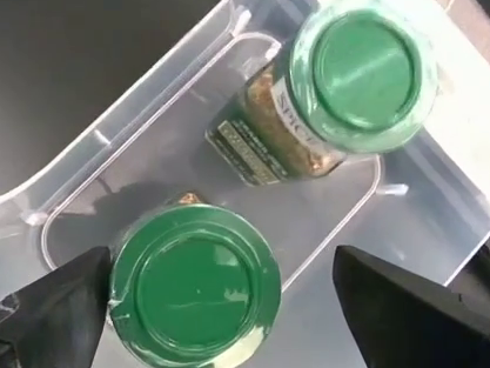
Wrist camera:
| gap fingertips the bin near (433, 215) | 165 millimetres |
